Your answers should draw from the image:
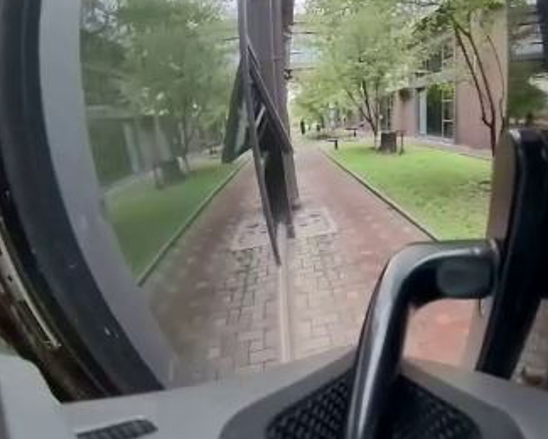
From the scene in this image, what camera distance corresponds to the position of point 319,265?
2253 millimetres

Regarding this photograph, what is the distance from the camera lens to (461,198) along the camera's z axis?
2.856m

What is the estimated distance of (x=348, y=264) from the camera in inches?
84.99

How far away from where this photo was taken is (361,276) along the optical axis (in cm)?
195.0

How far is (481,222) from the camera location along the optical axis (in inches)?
84.86

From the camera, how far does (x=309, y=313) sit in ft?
5.702

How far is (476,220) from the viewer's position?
87.71 inches

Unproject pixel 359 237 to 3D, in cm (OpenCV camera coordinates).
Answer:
(89.8, 19.3, 258.2)

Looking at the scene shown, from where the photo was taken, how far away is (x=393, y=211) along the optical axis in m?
3.012

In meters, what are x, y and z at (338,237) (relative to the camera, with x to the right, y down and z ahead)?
(0.681, 0.195, 2.696)

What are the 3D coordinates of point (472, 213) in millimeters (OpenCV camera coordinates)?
(2344, -76, 2375)

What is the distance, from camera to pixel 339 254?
2.361 meters

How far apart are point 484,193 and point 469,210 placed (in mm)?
778

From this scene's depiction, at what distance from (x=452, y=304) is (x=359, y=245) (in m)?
1.164
